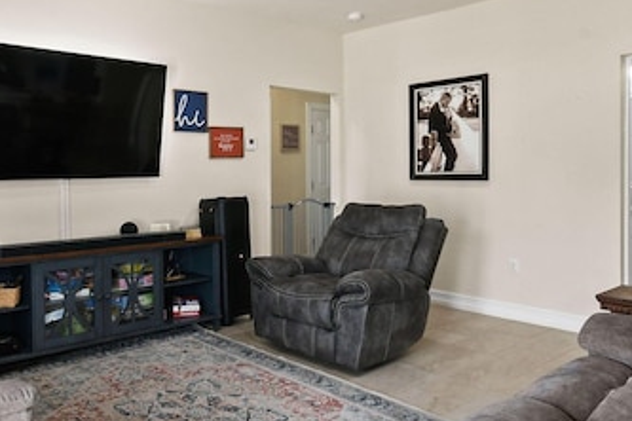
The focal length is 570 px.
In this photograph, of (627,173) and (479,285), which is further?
(479,285)

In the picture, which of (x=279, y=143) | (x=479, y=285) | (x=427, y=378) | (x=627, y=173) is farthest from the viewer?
(x=279, y=143)

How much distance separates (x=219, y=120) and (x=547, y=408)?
11.7 feet

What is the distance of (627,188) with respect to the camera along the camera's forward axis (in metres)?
4.47

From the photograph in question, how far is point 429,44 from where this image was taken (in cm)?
539

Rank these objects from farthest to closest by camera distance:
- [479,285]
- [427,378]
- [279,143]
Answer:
1. [279,143]
2. [479,285]
3. [427,378]

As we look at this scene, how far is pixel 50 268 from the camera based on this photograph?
346 cm

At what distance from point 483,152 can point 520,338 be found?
157cm

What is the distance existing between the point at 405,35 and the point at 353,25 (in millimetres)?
502

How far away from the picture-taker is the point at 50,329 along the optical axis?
11.4 feet

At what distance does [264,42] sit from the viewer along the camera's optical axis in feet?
17.1

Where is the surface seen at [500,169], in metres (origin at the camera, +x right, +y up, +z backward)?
(1.50, 0.36, -5.07)

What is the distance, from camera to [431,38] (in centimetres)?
538

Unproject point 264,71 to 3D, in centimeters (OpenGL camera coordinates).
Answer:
(-49, 130, -522)

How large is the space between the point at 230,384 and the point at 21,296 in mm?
1452

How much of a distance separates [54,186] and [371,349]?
2.39 meters

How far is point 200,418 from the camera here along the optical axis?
283 cm

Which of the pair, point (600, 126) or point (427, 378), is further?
point (600, 126)

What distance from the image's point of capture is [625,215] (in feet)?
14.7

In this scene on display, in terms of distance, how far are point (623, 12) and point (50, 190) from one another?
14.0 feet

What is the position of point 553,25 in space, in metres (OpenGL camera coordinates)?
(1.80, 1.45, -4.70)

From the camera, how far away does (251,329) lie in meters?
4.47
